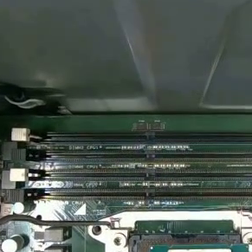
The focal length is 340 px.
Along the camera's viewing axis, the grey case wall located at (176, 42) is 98 mm out.
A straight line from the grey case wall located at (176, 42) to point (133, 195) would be 107 mm long.
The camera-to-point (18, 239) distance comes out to 187 mm.
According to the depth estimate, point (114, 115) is 193 mm from the camera.
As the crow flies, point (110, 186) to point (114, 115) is 39 mm.
